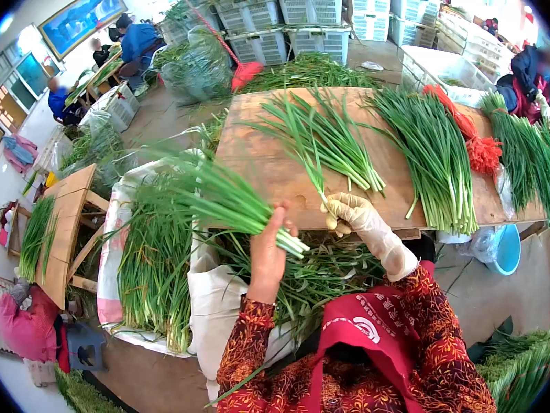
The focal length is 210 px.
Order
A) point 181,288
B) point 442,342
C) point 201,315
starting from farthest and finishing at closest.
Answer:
point 181,288
point 201,315
point 442,342

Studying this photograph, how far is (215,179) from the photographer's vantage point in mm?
324

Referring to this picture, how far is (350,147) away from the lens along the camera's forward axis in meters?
0.446

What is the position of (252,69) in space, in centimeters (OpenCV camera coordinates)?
(-17.7, -107.2, 139.6)

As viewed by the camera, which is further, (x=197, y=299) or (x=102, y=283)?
(x=102, y=283)

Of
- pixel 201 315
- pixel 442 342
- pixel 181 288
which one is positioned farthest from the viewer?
pixel 181 288

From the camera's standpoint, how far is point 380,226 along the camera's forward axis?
0.932ft

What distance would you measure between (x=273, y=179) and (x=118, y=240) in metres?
0.713

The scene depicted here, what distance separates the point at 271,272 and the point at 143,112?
229.0cm

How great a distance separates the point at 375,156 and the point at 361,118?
0.429ft

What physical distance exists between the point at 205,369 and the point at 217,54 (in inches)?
67.42

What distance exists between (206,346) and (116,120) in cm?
195.5

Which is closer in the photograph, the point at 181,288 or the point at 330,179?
the point at 330,179

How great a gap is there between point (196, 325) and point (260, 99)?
649mm

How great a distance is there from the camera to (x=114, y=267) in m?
0.631

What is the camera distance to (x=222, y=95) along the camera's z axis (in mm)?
1410

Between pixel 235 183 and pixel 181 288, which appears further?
pixel 181 288

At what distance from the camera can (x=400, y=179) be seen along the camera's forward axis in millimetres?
408

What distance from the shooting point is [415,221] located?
0.364 metres

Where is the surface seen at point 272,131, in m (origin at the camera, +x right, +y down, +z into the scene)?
(-0.006, -0.191, 0.516)

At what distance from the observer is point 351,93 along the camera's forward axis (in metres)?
0.545

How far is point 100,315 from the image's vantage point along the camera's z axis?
492mm

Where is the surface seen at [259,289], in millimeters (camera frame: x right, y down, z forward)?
(-23, 124, 297)
